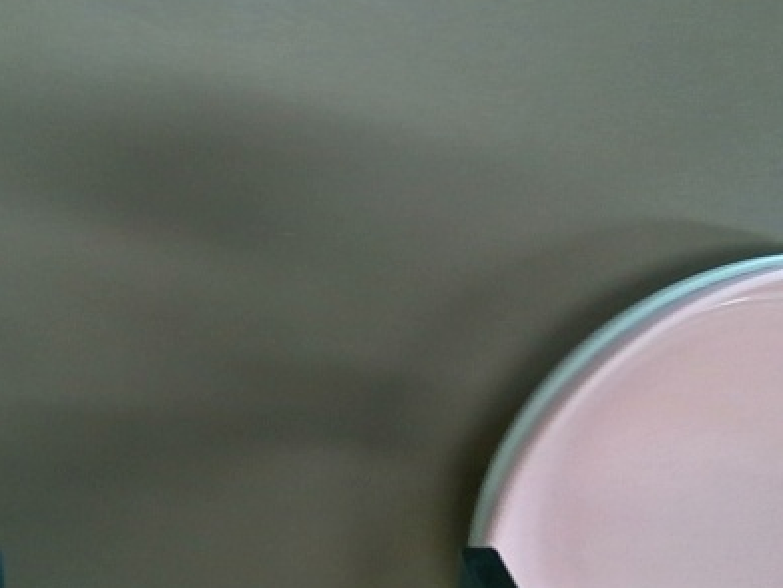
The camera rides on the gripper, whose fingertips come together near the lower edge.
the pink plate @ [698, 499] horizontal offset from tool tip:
16 cm to the right
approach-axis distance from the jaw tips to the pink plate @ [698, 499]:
10 cm
